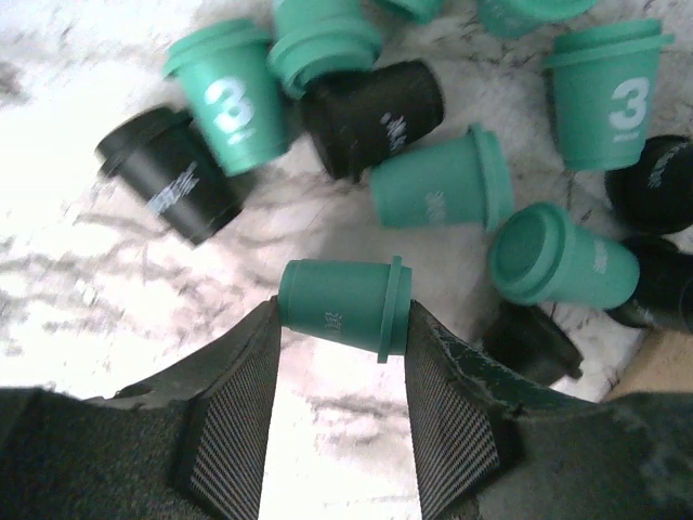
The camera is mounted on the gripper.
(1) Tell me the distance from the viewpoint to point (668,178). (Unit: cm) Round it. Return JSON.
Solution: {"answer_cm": 14}
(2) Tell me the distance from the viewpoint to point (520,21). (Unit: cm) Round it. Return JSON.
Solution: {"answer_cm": 13}
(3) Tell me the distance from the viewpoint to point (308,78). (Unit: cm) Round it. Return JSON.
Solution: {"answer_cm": 13}
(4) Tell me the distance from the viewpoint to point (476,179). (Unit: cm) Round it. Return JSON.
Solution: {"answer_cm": 13}
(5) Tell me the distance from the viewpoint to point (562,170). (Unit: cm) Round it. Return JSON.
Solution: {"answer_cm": 16}
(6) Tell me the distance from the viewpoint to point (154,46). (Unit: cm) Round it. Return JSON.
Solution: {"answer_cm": 15}
